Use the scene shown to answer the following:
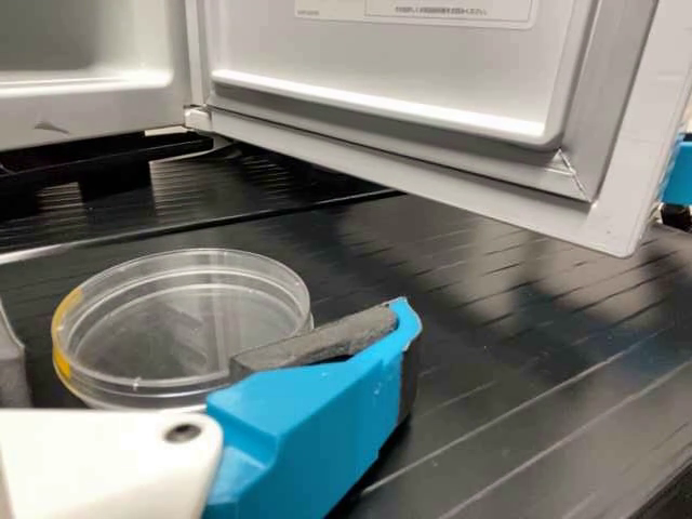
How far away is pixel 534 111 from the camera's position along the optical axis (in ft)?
0.69

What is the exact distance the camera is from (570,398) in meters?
0.18

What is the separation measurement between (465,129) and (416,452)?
5.72 inches

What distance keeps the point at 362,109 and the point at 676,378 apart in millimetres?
192

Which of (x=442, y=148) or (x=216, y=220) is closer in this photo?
(x=442, y=148)

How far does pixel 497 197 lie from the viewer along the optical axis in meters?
0.23

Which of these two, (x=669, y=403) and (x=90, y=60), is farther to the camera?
(x=90, y=60)

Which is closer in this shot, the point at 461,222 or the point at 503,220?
the point at 503,220

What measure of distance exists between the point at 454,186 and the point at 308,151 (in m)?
0.11

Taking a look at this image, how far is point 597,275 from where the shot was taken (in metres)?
0.28

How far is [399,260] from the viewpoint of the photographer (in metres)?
0.28

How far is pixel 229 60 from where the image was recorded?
0.35m

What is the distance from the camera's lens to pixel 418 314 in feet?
0.76

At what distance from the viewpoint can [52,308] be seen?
8.68 inches

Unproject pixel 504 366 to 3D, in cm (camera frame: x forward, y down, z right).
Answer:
(19.7, 4.4, 6.6)

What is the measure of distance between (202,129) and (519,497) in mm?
358

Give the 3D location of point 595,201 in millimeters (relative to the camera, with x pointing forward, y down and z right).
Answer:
(203, -23, 105)

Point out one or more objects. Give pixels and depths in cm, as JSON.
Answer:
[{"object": "petri dish", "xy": [178, 325], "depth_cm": 20.5}]
